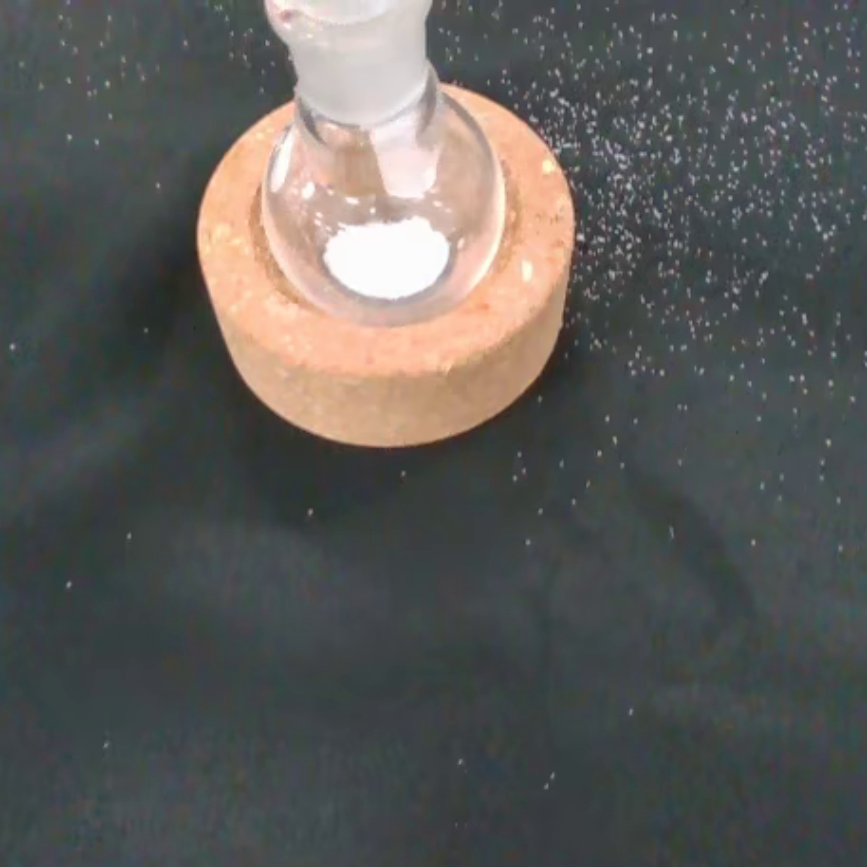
Between saying the cloth at x=647, y=644 is on the photo's right and saying it is on the photo's left, which is the mistake, the first or the second?
=> the second
If a hook dragged the cloth at x=647, y=644 horizontally until it lined up with the picture's centre, would it move left or right?
=> left
